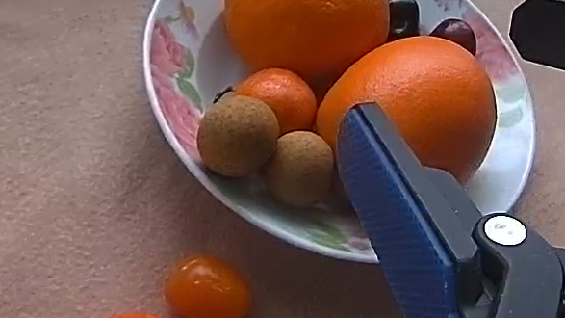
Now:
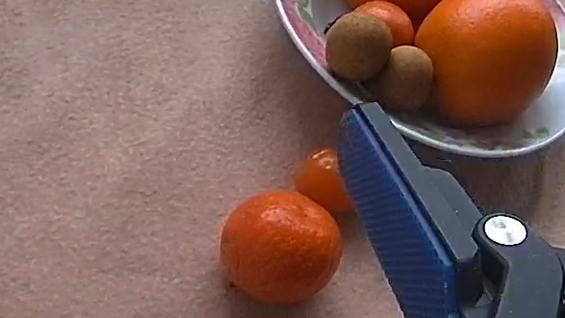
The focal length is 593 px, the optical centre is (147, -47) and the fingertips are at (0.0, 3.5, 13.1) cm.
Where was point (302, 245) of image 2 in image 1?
out of view
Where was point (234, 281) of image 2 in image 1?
out of view
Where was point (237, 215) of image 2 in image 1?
out of view
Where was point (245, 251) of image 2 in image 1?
out of view
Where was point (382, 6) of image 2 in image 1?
[277, 77]
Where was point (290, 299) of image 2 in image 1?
out of view
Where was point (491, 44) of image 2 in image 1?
[405, 128]
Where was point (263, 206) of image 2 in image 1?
out of view
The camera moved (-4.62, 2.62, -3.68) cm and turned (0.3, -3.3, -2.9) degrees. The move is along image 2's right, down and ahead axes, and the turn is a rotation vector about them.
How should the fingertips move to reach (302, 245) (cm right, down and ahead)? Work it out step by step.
Match in image 1: out of view, so can't triangulate
Depth ≈ 16.2 cm
Right of the camera ≈ 4.8 cm
Down from the camera ≈ 9.0 cm
Offset = (right, down, depth) − fingertips = (4.8, 9.0, 16.2) − (0.0, 3.5, 13.1) = (4.8, 5.5, 3.1) cm
Would closing now pinch that exact spot? no
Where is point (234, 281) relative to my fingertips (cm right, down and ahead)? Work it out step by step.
Match in image 1: out of view, so can't triangulate
Depth ≈ 16.9 cm
Right of the camera ≈ 2.8 cm
Down from the camera ≈ 10.6 cm
Offset = (right, down, depth) − fingertips = (2.8, 10.6, 16.9) − (0.0, 3.5, 13.1) = (2.8, 7.1, 3.8) cm
Would closing now pinch that exact spot? no
